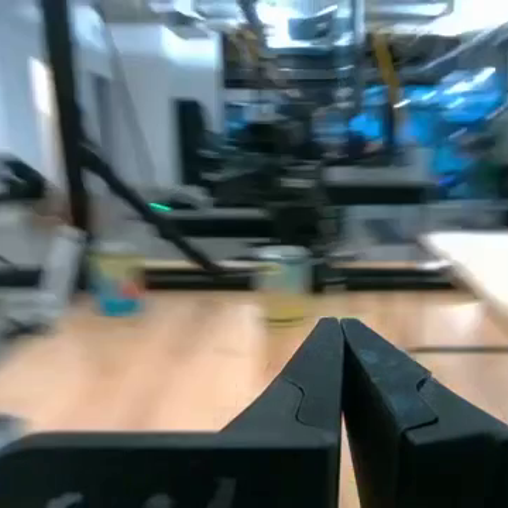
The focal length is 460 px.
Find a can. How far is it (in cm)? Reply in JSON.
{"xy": [285, 273], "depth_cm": 60.6}
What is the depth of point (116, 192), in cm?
72.4
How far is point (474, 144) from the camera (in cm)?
415.2
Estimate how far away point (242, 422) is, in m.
0.06
